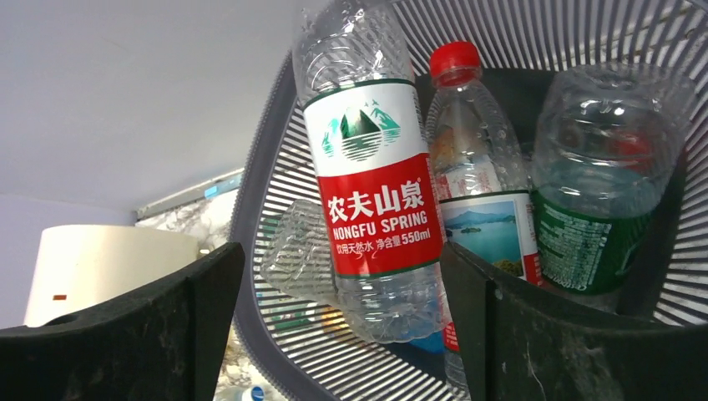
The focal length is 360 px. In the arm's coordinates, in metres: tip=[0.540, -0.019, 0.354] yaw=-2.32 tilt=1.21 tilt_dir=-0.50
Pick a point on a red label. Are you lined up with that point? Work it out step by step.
Red label: at (384, 229)
Going straight down, the gripper lands at: (379, 254)
Offset right in the image ≈ 0.005 m
Offset up in the image ≈ 0.011 m
Image right, in the arm's axes = (cos(yaw), sin(yaw)) = (cos(-2.32), sin(-2.32)) = (-0.681, -0.732)
Image up, in the arm's axes = (-sin(yaw), cos(yaw)) = (0.732, -0.681)
Move = offset right · image right + offset up · image up = 0.005 · (-0.681, -0.732) + 0.011 · (0.732, -0.681) = (0.005, -0.011) m
Target = tip + move = (0.540, -0.019) + (0.005, -0.011) = (0.545, -0.030) m
Distance to move = √(0.005² + (-0.011)²) = 0.012 m
Lined up (within 0.02 m)? 0.012 < 0.02, so yes
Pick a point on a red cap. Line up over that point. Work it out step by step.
Red cap: at (456, 56)
Going straight down, the gripper lands at: (379, 254)
Offset right in the image ≈ 0.033 m
Offset up in the image ≈ 0.128 m
Image right, in the arm's axes = (cos(yaw), sin(yaw)) = (cos(-2.32), sin(-2.32)) = (-0.681, -0.732)
Image up, in the arm's axes = (-sin(yaw), cos(yaw)) = (0.732, -0.681)
Move = offset right · image right + offset up · image up = 0.033 · (-0.681, -0.732) + 0.128 · (0.732, -0.681) = (0.071, -0.111) m
Target = tip + move = (0.540, -0.019) + (0.071, -0.111) = (0.611, -0.130) m
Distance to move = √(0.071² + (-0.111)²) = 0.132 m
Already lined up (within 0.02 m)? 0.132 ≥ 0.02, so no
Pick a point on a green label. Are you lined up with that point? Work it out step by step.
Green label: at (589, 244)
Going straight down, the gripper lands at: (379, 254)
Offset right in the image ≈ 0.086 m
Offset up in the image ≈ 0.005 m
Image right, in the arm's axes = (cos(yaw), sin(yaw)) = (cos(-2.32), sin(-2.32)) = (-0.681, -0.732)
Image up, in the arm's axes = (-sin(yaw), cos(yaw)) = (0.732, -0.681)
Move = offset right · image right + offset up · image up = 0.086 · (-0.681, -0.732) + 0.005 · (0.732, -0.681) = (-0.055, -0.066) m
Target = tip + move = (0.540, -0.019) + (-0.055, -0.066) = (0.485, -0.085) m
Distance to move = √((-0.055)² + (-0.066)²) = 0.086 m
Lined up (within 0.02 m)? 0.086 ≥ 0.02, so no
